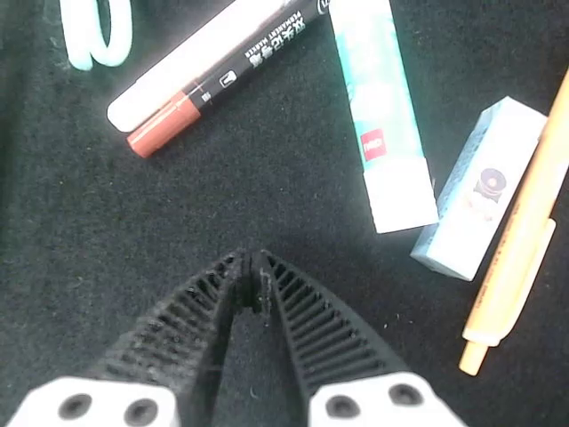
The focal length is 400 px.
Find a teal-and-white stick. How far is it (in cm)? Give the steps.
Pixel: (382, 116)
Edges: (352, 118), (411, 105)
Apparent span = √((411 − 352)² + (118 − 105)²) = 60 px
True span ≈ 1.8 cm
Depth = focal length × true span ÷ apparent span = 400 × 1.8 ÷ 60 = 12.0 cm
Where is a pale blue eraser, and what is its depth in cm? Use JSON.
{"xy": [480, 190], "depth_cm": 12.4}
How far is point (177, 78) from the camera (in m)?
0.136
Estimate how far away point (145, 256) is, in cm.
14.0
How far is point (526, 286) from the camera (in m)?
0.132
